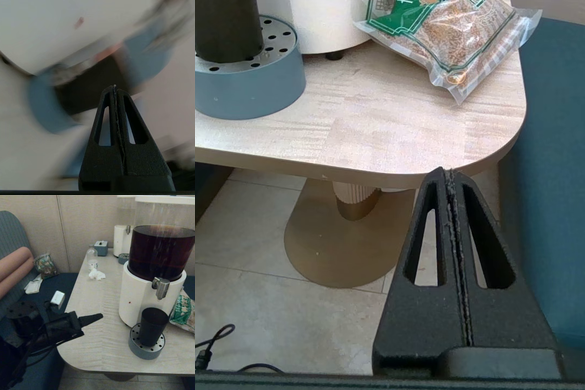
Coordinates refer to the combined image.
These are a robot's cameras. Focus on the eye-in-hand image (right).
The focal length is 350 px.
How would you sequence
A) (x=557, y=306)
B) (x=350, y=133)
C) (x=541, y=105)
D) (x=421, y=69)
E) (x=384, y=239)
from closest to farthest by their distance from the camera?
(x=350, y=133) → (x=421, y=69) → (x=557, y=306) → (x=541, y=105) → (x=384, y=239)

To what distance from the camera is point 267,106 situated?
13.51 inches

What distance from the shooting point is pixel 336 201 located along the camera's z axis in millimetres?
1133

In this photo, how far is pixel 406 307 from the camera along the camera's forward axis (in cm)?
7.7

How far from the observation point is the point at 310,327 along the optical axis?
0.890m

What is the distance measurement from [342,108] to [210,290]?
82.0cm

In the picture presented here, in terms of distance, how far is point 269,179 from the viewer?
122.2 centimetres

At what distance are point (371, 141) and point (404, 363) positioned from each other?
271 millimetres

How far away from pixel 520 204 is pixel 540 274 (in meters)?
0.175

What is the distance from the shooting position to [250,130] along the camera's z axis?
33.0 cm

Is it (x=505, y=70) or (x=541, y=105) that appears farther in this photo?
(x=541, y=105)

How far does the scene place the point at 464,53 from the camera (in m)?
0.356

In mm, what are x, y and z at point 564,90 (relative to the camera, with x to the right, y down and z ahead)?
(477, -287, 919)

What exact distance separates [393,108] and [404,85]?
0.141ft

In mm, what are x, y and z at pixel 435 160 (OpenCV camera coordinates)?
(41, -30, 312)

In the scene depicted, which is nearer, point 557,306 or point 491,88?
point 491,88

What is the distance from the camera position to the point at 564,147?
772 millimetres
